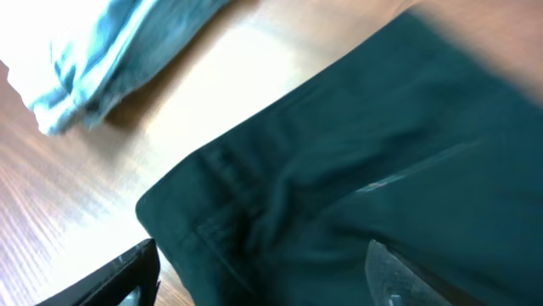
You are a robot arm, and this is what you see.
<question>Along the approach direction, how far is the dark cloth near x=389, y=156 past the fingertips in millimetres? No need to be exact.</question>
<answer>Approx. 108 mm.</answer>
<question>Could you work out how far sideways the hand needs to shift to line up with the blue garment near x=110, y=55 in millimetres? No need to be exact.</question>
<answer>Left 137 mm.</answer>
<question>Measure the sideways offset of the dark cloth near x=389, y=156 from the jaws. Use millimetres. No need to be exact.</question>
<answer>Right 86 mm.</answer>
<question>Please tell me if, in the camera image, the end effector must shift up or down to be aimed at the blue garment near x=110, y=55.</question>
<answer>Up.</answer>
